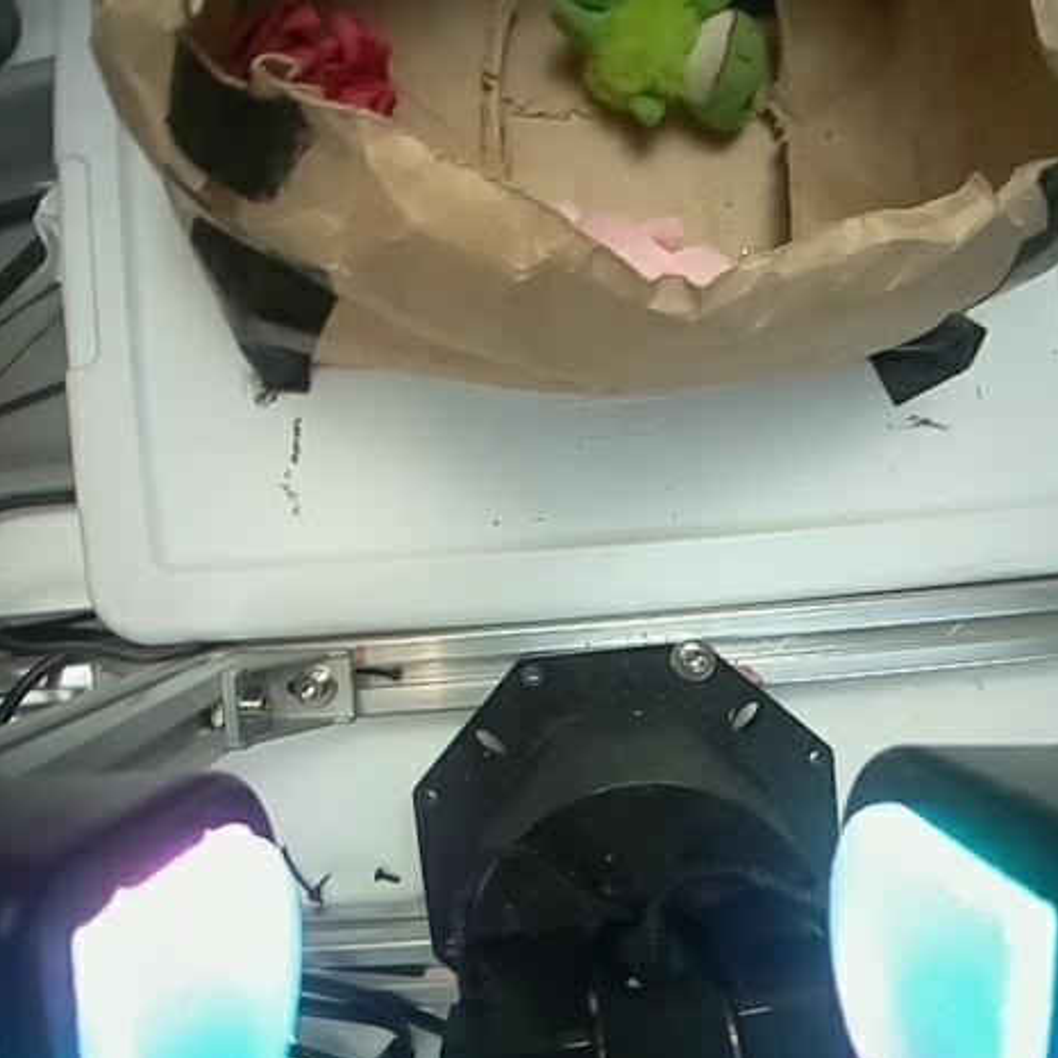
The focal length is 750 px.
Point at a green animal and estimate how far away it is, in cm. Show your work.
Position in the image: (657, 55)
Opposite edges: (586, 65), (768, 65)
Span in the image = 768 - 586 = 182 px
Actual span ≈ 6.6 cm
Depth = focal length · actual span / span in the image = 750 · 6.6 / 182 = 27.2 cm
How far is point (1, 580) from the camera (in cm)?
29.5
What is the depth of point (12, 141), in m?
0.301
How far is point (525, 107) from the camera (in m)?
0.285
